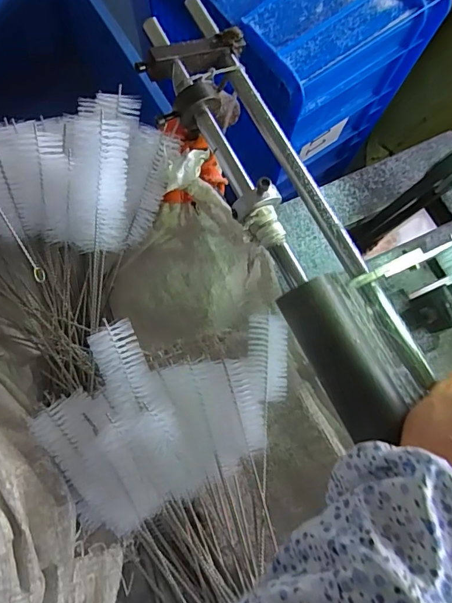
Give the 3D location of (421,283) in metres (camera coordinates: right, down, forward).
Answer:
(0.185, -0.020, 0.461)

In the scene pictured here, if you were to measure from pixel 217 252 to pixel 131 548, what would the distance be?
27.6 cm

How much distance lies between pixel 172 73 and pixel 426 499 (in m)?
0.36

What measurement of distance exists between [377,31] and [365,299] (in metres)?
0.46

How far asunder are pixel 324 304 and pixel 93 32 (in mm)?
757

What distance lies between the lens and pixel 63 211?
35.3 cm

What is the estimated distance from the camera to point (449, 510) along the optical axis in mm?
257

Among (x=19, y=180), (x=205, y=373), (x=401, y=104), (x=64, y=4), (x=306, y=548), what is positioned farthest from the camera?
(x=401, y=104)

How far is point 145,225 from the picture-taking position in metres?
0.43

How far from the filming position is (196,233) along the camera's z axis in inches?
17.24

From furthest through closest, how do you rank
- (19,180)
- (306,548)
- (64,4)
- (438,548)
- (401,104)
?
(401,104), (64,4), (19,180), (306,548), (438,548)

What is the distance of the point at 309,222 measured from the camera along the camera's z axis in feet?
1.60

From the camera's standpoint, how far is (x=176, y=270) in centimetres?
43.5

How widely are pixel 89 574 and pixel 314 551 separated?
0.21 m

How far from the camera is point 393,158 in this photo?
20.35 inches

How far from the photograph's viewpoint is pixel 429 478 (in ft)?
0.84

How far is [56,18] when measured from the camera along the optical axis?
2.456 ft

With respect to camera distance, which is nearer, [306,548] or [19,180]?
[306,548]

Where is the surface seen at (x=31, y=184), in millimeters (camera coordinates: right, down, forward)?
(-164, -99, 352)

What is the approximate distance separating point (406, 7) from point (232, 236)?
443 millimetres

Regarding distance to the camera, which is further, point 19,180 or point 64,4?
point 64,4

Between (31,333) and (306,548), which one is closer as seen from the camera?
(306,548)

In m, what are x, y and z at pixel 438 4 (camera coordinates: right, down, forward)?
(0.282, -0.403, 0.618)
